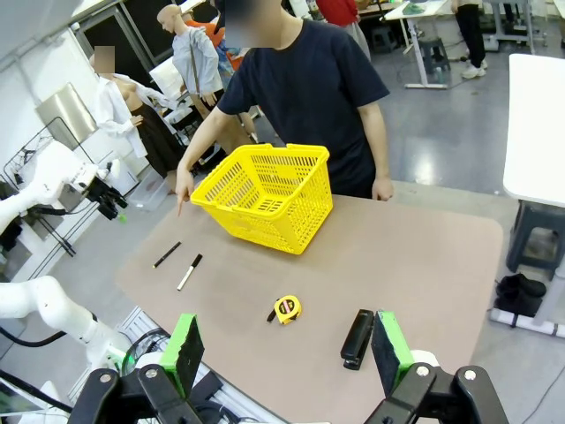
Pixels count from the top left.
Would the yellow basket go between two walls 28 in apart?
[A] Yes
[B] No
A

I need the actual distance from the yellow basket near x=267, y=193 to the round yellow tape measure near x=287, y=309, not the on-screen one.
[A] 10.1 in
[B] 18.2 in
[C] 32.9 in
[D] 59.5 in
B

